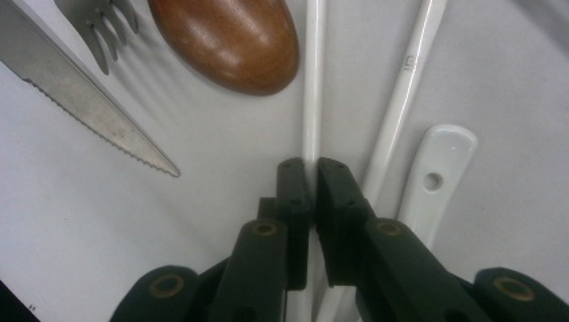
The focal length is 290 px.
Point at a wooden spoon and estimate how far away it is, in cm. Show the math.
Location: (231, 36)
Endpoints: (172, 47), (297, 47)
Apparent size = 297 − 172 = 125 px
Actual size ≈ 4.4 cm
Distance from the camera = focal length × actual size ÷ apparent size = 290 × 4.4 ÷ 125 = 10.2 cm
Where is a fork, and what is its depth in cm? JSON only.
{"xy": [93, 15], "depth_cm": 11.1}
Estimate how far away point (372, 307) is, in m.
0.063
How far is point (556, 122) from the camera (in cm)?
10.1
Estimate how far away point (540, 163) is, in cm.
10.3
